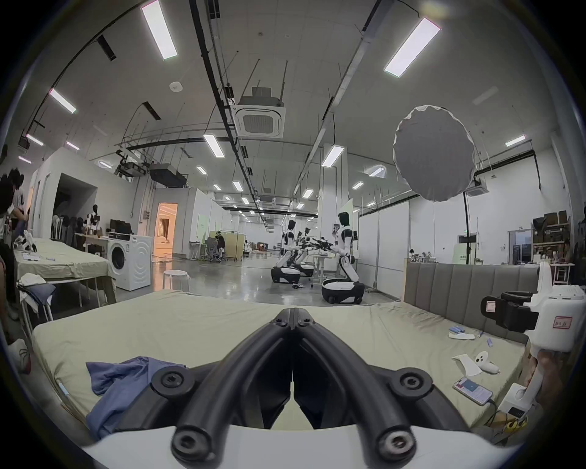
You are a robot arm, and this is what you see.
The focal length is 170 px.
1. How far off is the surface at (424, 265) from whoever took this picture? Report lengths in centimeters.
104 centimeters
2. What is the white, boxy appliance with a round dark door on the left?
A front-loading washing machine
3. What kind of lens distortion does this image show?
Wide-angle fisheye distortion
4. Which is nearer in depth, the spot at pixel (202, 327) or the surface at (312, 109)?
the spot at pixel (202, 327)
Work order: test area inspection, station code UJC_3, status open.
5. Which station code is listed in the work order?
UJC_3
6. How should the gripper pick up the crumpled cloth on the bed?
Pinch a raised fold and lift gently
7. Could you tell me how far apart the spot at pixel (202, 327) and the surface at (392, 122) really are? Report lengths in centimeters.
654 centimeters
